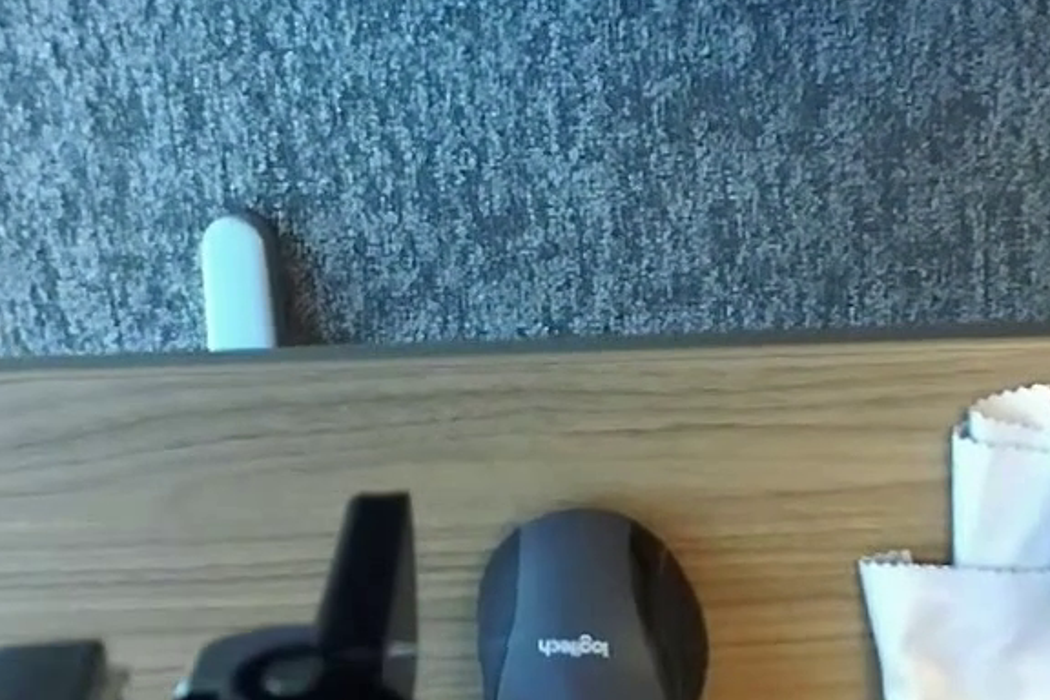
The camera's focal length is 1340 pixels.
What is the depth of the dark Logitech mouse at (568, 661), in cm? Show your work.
Real size ≈ 6.6 cm
Opposite edges: (479, 653), (704, 674)
Size in the image = √((704 − 479)² + (674 − 653)²) = 226 px
Distance from the camera = focal length × real size / size in the image = 1340 × 6.6 / 226 = 39.1 cm
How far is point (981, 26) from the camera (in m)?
1.031
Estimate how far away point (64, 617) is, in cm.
44.8
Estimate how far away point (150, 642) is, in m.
0.446
